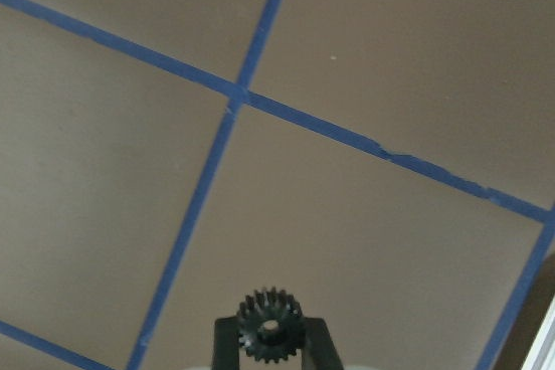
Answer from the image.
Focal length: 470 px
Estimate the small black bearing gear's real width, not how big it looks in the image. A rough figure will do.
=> Approx. 2 centimeters
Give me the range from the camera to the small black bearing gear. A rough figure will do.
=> Approx. 15 centimeters
